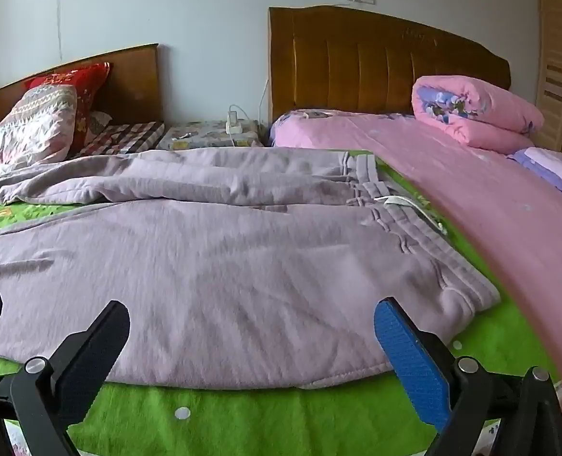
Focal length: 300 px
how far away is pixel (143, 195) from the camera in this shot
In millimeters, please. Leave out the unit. 381
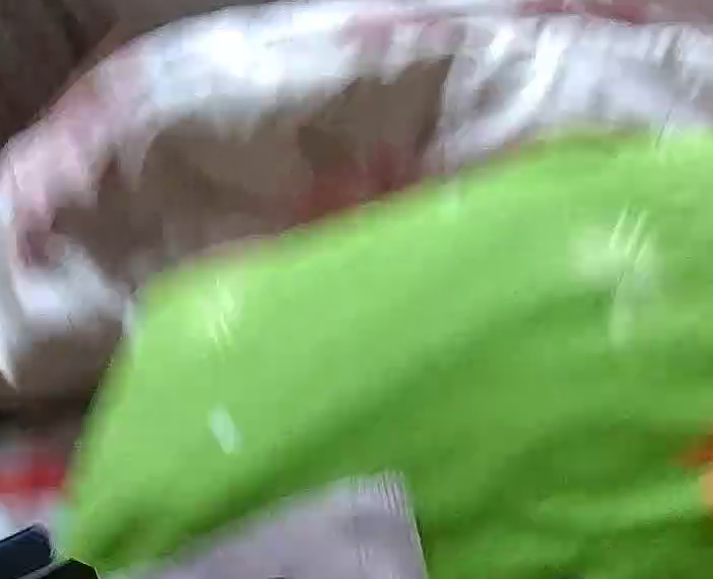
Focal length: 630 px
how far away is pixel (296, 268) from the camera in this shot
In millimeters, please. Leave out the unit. 324
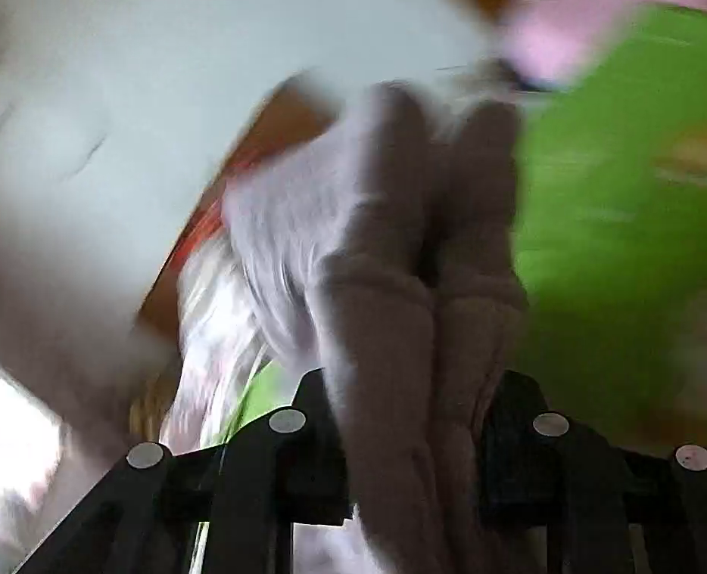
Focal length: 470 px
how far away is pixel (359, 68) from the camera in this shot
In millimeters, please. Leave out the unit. 1460
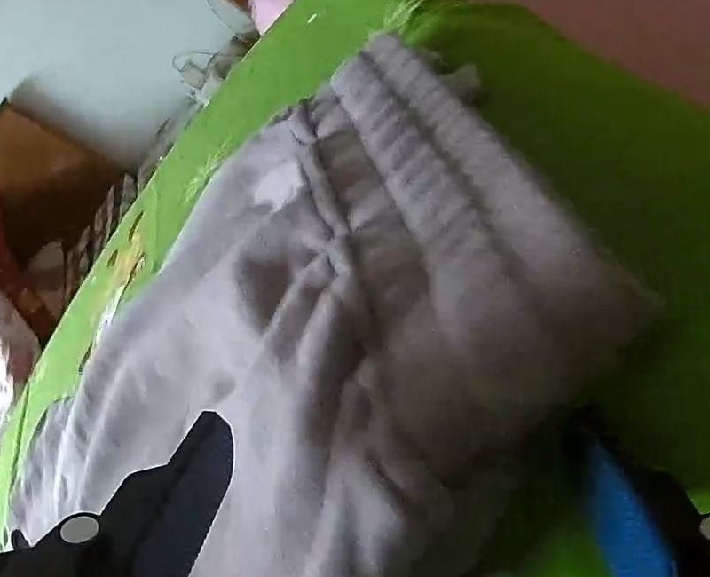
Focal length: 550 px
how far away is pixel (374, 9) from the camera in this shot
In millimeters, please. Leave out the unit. 319
